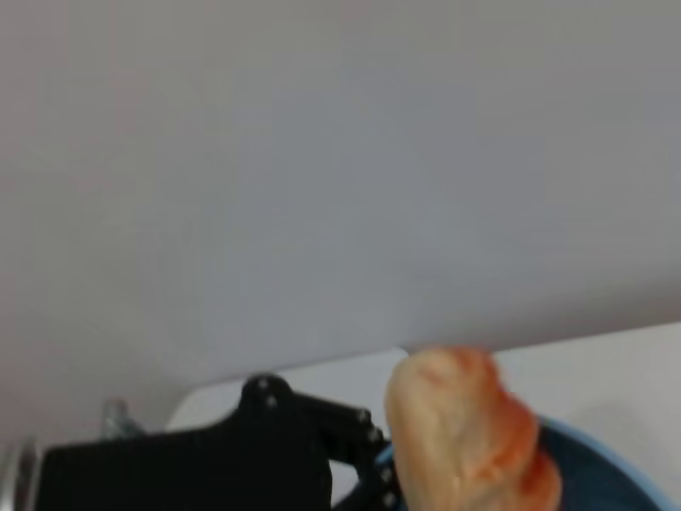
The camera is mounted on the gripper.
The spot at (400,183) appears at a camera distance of 421 millimetres.
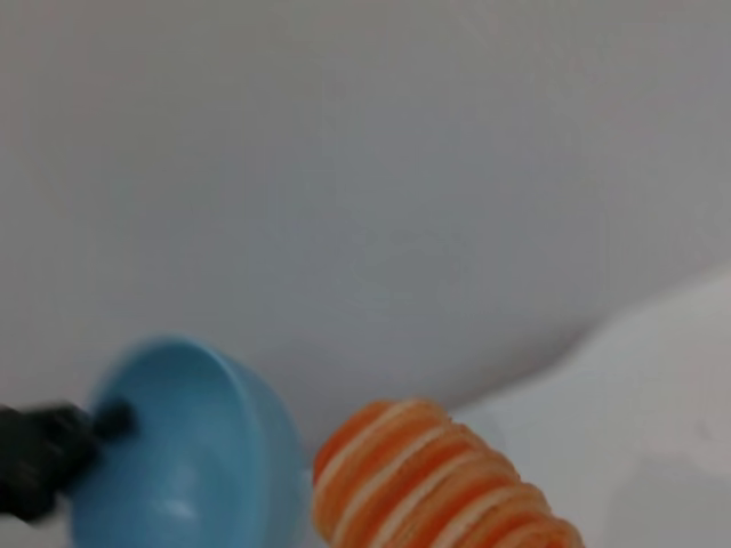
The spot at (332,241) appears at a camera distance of 456 millimetres.
